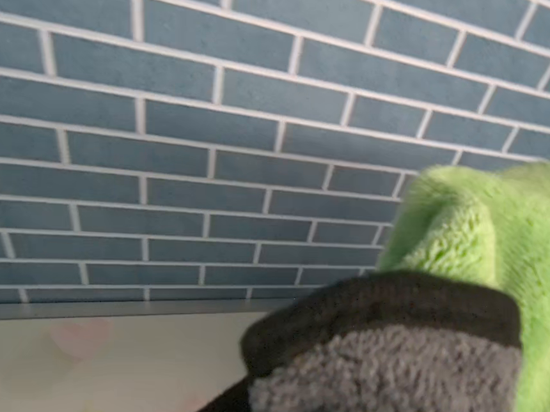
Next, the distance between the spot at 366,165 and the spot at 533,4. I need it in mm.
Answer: approximately 226 millimeters
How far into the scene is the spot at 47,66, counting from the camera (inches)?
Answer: approximately 15.0 inches
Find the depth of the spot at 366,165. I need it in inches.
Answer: approximately 19.1 inches
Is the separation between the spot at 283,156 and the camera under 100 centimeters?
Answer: yes
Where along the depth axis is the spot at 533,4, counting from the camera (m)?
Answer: approximately 0.373 meters
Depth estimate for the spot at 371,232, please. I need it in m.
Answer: approximately 0.556 meters
